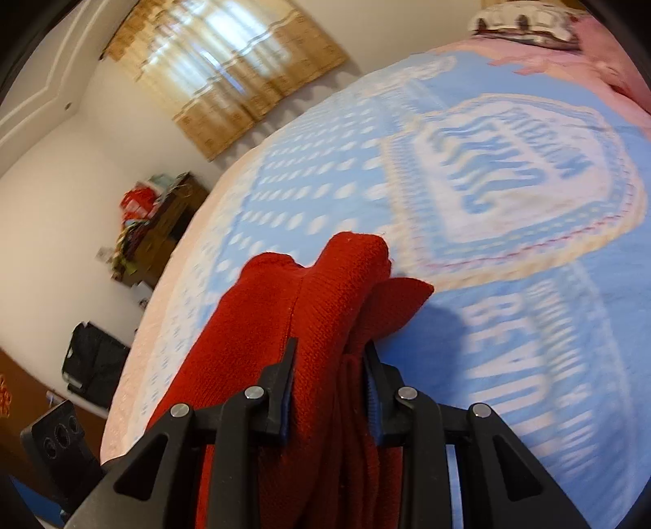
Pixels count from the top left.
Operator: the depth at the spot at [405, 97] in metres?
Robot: Depth: 0.404 metres.
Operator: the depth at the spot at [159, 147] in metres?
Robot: Depth: 1.839 metres.
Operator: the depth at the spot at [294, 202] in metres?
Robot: Depth: 0.393 metres.
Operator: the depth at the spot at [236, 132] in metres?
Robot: Depth: 1.766 metres.
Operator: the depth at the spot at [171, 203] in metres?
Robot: Depth: 1.857 metres.
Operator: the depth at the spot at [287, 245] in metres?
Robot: Depth: 0.326 metres.
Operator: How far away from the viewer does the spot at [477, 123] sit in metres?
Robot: Around 0.230 metres.
